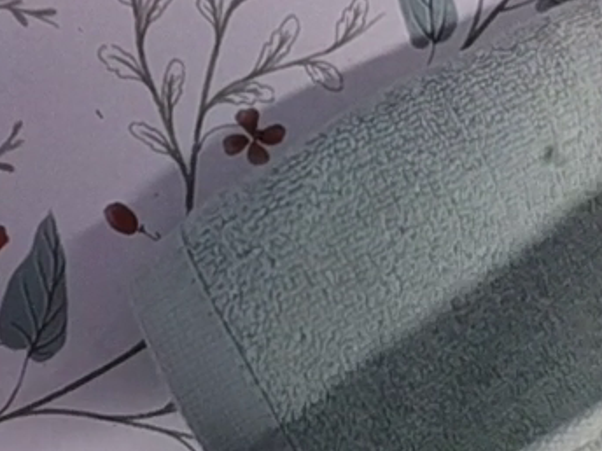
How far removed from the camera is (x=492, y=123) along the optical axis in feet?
0.416

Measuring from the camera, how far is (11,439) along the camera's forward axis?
0.417ft

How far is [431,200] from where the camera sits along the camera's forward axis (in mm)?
127

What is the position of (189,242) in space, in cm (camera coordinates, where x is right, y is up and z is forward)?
(-2.4, -0.3, 12.5)

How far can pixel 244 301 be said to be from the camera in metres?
0.124

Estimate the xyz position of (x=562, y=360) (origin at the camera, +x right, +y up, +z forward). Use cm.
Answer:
(6.2, -3.2, 13.0)

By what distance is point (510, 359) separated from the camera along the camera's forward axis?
130 mm

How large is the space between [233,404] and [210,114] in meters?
0.062

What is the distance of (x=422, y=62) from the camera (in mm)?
128

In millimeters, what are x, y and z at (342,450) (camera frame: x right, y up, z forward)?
(9, -50, 125)

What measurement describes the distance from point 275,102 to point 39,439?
0.096m

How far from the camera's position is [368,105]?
12.7cm

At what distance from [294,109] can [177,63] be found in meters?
0.027

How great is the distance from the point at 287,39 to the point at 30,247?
2.82 inches

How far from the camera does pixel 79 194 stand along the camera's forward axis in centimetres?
12.3

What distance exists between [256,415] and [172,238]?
0.138 feet

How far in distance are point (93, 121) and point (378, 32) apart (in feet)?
0.210

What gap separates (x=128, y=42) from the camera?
0.392 ft
